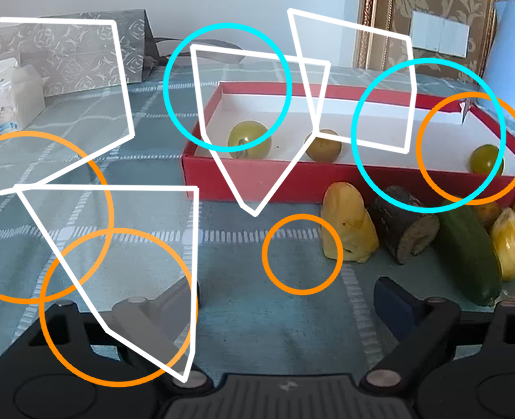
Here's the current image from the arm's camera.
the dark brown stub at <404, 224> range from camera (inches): 6.8
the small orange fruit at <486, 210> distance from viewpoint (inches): 7.6
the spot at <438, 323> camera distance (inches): 3.2
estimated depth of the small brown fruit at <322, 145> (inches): 9.9
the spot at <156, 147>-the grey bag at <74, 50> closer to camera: spot at <156, 147>
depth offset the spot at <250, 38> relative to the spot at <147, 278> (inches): 21.1
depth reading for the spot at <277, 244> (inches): 7.7
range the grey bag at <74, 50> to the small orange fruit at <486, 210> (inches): 21.9
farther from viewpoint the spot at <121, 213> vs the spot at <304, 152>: spot at <304, 152>
